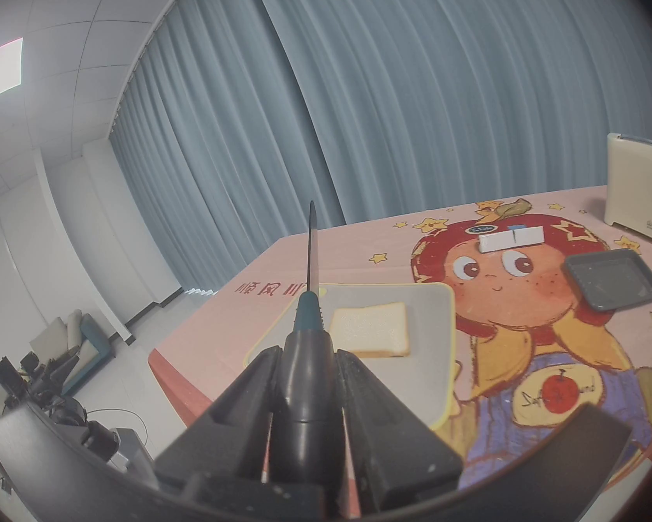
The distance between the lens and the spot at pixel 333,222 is 118.0 centimetres.
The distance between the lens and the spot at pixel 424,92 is 68.6 centimetres.
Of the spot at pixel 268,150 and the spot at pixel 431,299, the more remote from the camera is the spot at pixel 268,150.
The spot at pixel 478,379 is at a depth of 14.7 centimetres.
